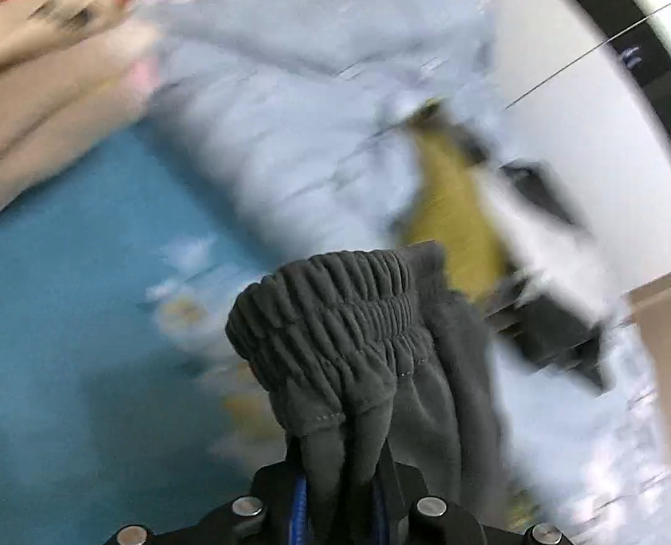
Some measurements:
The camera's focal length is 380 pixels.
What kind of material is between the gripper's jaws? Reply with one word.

Fabric

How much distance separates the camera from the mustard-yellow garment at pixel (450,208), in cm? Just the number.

35.3

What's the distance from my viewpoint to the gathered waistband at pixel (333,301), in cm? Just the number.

9.3

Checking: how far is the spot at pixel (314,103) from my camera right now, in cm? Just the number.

39.1

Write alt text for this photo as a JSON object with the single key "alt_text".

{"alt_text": "A robot gripper holds a dark grey garment by its gathered elastic end above blue bedding, with other clothes blurred in the background."}

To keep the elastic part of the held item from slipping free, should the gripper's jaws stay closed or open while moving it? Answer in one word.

Closed

